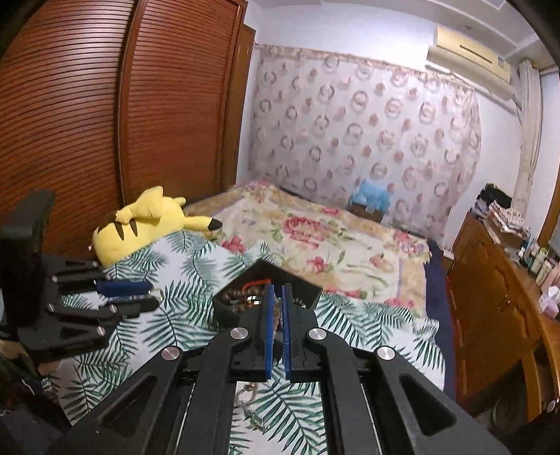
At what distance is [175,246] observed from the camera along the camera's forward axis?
48.0cm

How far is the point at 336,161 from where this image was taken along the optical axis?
2.007 metres

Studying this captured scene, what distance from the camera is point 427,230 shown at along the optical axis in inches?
69.61

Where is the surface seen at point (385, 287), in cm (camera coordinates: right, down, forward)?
(46.8, 26.0, 86.3)

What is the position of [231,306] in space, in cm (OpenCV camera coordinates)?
(-7.6, 12.4, 32.5)

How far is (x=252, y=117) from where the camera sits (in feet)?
7.192

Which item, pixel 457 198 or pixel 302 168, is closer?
pixel 457 198

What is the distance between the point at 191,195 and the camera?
128.8 centimetres

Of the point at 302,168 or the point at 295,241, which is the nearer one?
the point at 295,241

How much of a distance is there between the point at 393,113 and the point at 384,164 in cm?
49.7

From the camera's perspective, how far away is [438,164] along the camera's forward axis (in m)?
1.530

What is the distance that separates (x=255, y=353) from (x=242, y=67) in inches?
99.11

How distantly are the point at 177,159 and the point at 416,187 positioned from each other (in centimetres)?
193.4

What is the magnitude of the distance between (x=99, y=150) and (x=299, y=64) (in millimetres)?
1937

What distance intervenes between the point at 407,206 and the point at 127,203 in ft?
7.072

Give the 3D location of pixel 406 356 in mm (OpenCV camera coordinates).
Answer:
(223, 223, 287)

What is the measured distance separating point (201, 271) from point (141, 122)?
32.83 inches

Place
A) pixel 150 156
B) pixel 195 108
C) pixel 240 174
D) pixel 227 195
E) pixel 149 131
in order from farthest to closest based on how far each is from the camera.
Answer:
pixel 240 174 → pixel 227 195 → pixel 195 108 → pixel 150 156 → pixel 149 131

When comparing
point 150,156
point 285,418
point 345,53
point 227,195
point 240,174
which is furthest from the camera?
point 240,174

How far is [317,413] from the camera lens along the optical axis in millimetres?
210

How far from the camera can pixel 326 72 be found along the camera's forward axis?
167.7cm

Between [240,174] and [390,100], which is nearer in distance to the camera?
[390,100]

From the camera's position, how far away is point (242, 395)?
224 millimetres
